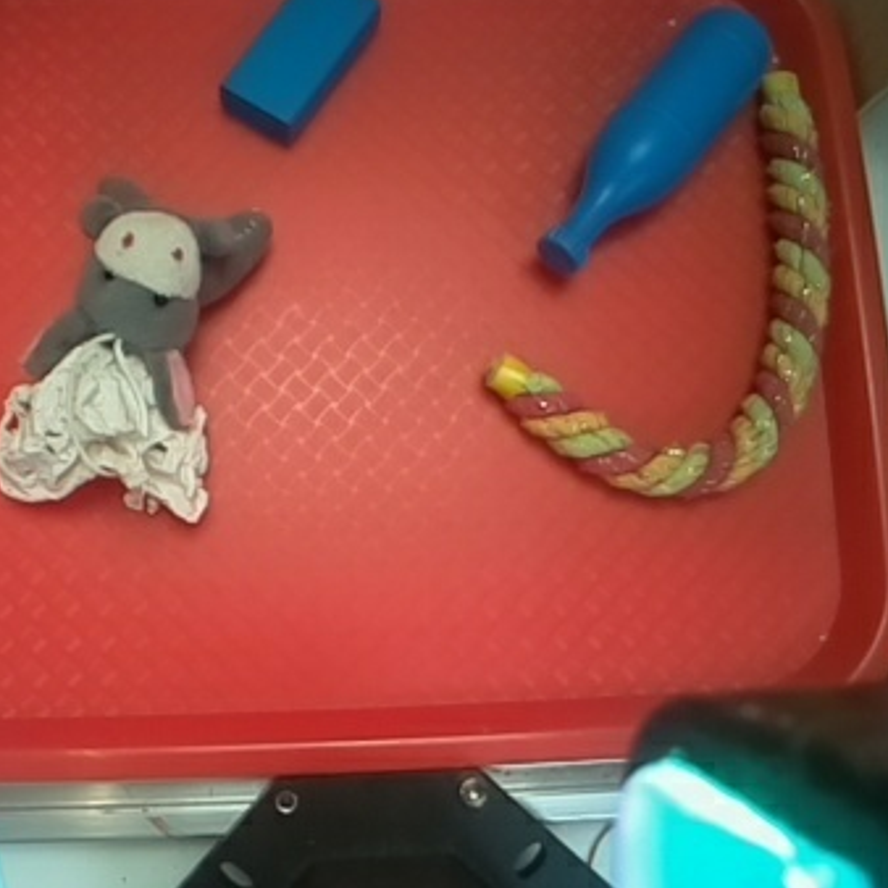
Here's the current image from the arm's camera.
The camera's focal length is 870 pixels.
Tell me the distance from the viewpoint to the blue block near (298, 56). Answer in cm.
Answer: 29.3 cm
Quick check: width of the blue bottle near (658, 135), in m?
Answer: 0.032 m
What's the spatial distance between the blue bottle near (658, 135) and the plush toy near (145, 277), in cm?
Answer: 17.1 cm
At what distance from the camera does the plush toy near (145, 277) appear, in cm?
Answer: 25.2 cm
